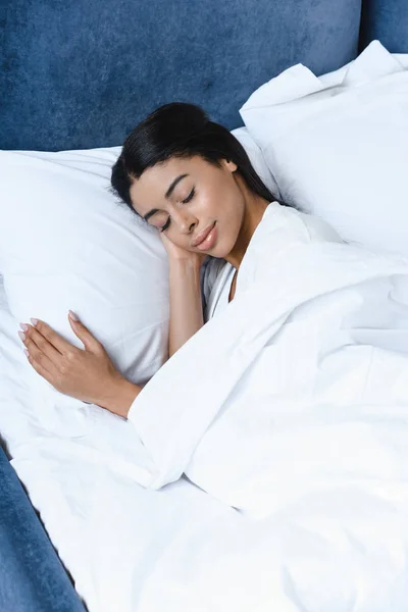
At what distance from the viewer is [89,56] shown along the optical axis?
4.50 ft

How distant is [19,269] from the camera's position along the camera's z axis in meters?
1.23

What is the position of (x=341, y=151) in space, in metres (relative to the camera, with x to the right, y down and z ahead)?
(0.28, -0.31, 1.46)

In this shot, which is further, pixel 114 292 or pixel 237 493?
pixel 114 292

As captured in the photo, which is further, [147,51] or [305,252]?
[147,51]

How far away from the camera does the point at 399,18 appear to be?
1.81m

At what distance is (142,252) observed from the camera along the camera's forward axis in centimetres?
130

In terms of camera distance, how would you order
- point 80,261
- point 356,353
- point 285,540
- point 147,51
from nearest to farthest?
point 285,540, point 356,353, point 80,261, point 147,51

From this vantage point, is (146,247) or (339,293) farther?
(146,247)

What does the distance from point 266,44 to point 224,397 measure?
948 mm

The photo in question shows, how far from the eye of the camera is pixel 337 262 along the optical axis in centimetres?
107

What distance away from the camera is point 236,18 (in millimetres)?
1552

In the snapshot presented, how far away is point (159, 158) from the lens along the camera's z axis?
1.24 m

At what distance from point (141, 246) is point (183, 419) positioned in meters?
0.39

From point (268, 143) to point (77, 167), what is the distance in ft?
1.43

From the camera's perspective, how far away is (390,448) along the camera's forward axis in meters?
0.92

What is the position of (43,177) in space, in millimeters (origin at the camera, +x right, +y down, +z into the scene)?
(-281, -224, 1272)

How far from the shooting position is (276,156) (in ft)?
5.02

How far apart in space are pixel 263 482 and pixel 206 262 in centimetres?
58

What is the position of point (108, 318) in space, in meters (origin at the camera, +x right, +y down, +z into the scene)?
(-0.16, 0.02, 1.23)

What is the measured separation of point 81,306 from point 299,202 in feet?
1.74

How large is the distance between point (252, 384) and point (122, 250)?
1.23ft

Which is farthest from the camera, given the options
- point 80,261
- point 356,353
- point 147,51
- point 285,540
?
point 147,51
